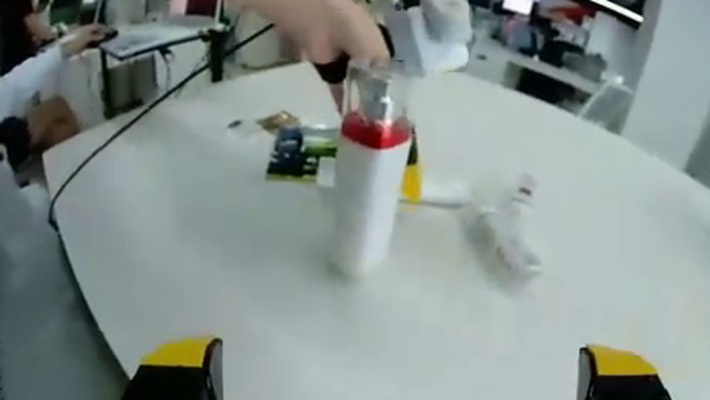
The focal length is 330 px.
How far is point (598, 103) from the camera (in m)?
1.525
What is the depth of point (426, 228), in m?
0.332
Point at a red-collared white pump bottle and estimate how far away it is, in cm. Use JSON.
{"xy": [375, 133], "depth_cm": 19.1}
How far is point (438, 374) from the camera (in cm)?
19.8
